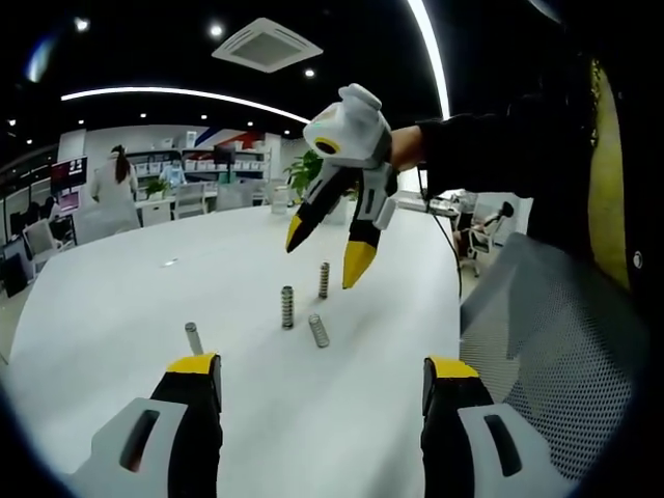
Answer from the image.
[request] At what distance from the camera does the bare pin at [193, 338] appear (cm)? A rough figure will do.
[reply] 17
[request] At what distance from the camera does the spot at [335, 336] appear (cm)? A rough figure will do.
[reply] 26
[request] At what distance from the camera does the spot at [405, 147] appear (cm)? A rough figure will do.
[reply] 22
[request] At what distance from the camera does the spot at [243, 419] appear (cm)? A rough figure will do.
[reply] 14
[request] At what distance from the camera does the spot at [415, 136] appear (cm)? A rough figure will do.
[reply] 22
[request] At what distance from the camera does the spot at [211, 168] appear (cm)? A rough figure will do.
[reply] 481
